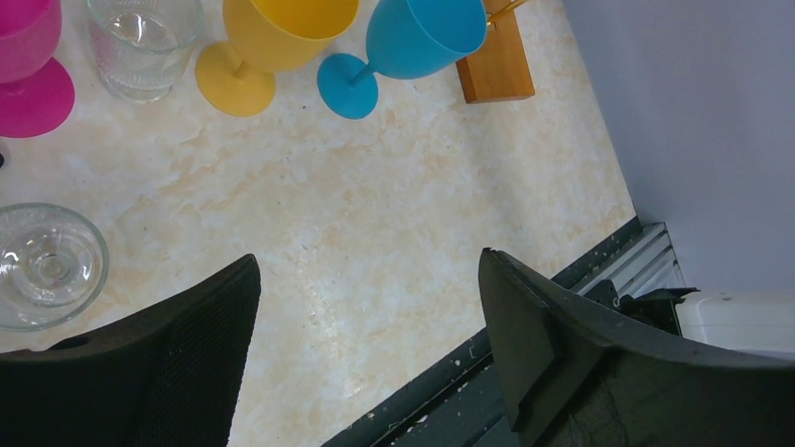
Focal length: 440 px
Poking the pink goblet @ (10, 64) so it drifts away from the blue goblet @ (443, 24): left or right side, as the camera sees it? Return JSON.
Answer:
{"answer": "right"}
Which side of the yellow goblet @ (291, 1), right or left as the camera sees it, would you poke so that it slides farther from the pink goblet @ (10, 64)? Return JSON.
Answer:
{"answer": "left"}
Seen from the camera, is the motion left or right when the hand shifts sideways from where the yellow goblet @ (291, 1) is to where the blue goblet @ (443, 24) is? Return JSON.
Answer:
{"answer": "right"}
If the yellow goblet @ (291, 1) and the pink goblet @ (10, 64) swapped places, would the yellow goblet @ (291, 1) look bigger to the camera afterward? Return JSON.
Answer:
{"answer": "yes"}
